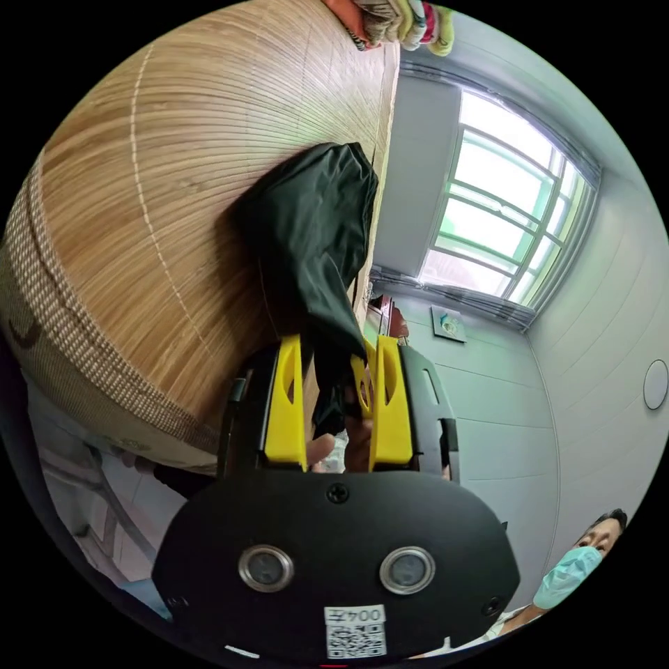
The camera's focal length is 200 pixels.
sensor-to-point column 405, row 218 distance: 2.81 m
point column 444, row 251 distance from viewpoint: 3.17 m
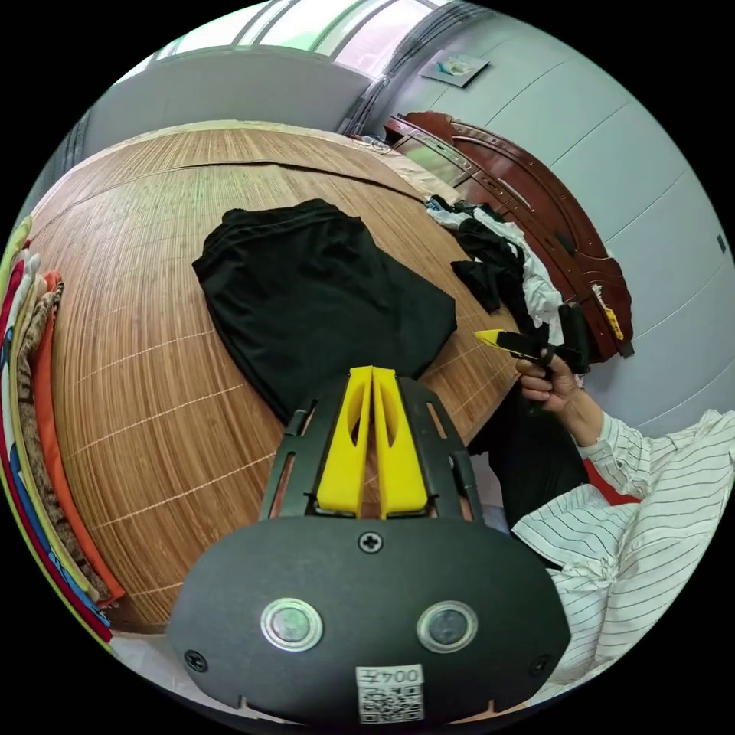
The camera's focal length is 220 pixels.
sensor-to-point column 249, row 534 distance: 0.05 m
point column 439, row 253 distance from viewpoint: 0.75 m
